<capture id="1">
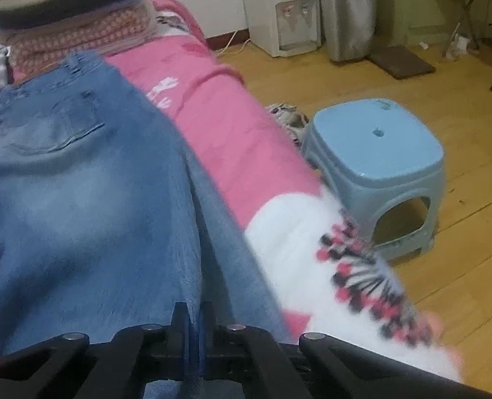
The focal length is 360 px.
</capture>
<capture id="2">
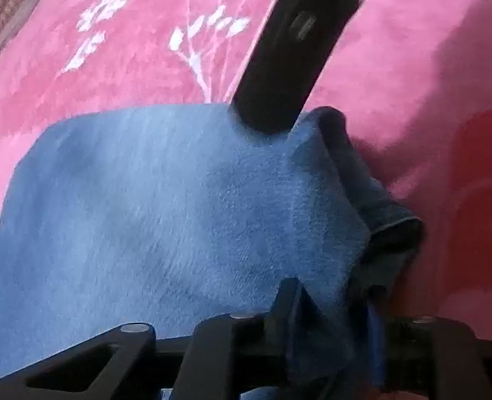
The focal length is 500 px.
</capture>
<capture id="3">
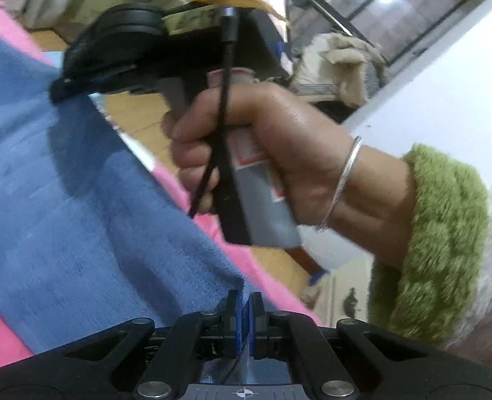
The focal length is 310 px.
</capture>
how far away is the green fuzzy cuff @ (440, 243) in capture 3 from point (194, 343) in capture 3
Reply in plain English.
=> The segment joining point (194, 343) in capture 3 and the green fuzzy cuff @ (440, 243) in capture 3 has a length of 118 millimeters.
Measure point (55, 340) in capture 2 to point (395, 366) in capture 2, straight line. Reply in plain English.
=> Point (55, 340) in capture 2 and point (395, 366) in capture 2 sit about 146 millimeters from each other.
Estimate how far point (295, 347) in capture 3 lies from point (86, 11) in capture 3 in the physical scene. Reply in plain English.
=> A straight line from point (86, 11) in capture 3 to point (295, 347) in capture 3 would be 1982 millimeters long.
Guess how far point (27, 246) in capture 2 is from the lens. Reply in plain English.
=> By my estimate, point (27, 246) in capture 2 is 226 millimeters from the camera.
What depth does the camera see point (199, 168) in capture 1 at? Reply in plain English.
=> Point (199, 168) in capture 1 appears at a camera distance of 279 millimeters.
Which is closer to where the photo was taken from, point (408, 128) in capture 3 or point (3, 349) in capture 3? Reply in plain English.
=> Point (408, 128) in capture 3 and point (3, 349) in capture 3 differ in depth, and the closer of them is point (3, 349) in capture 3.
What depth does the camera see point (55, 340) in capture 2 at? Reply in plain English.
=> Along the camera's viewing axis, point (55, 340) in capture 2 is 188 millimeters out.
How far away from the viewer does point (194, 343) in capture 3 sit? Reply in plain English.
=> In camera coordinates, point (194, 343) in capture 3 has a depth of 79 millimeters.
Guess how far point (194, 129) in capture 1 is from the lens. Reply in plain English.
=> The range from the camera to point (194, 129) in capture 1 is 344 millimeters.
